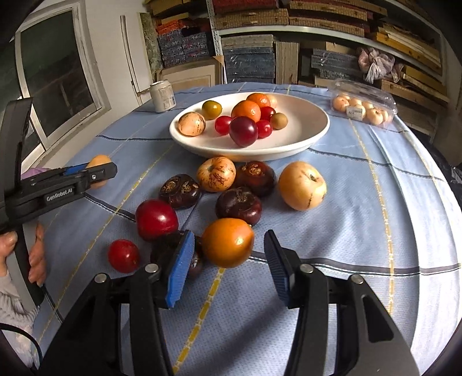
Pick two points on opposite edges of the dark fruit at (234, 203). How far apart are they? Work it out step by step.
Actual size ≈ 4.0 cm
Opposite edges: (217, 199), (261, 209)
Size in the image = √((261 - 217)² + (209 - 199)²) = 45 px
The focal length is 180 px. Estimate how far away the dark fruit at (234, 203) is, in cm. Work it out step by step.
Distance = focal length · actual size / size in the image = 180 · 4.0 / 45 = 16.0 cm
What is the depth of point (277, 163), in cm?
21.6
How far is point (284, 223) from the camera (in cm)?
15.7
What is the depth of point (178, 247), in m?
0.098
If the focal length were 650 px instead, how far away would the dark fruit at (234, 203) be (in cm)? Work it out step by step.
Distance = focal length · actual size / size in the image = 650 · 4.0 / 45 = 57.8 cm
